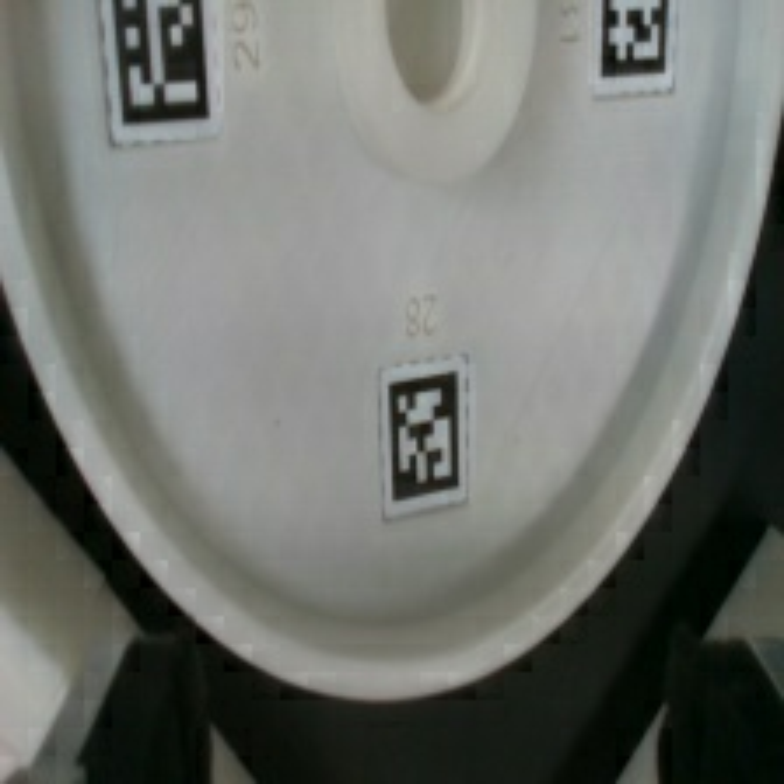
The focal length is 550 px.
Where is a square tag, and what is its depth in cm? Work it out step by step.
Pixel: (425, 407)
Edges: (383, 437), (467, 437)
Size in pixels = 467 − 383 = 84 px
True size ≈ 2.4 cm
Depth = focal length × true size ÷ size in pixels = 550 × 2.4 ÷ 84 = 15.7 cm
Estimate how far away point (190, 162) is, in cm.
13.5
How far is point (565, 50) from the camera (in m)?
0.147
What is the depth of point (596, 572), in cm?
15.9
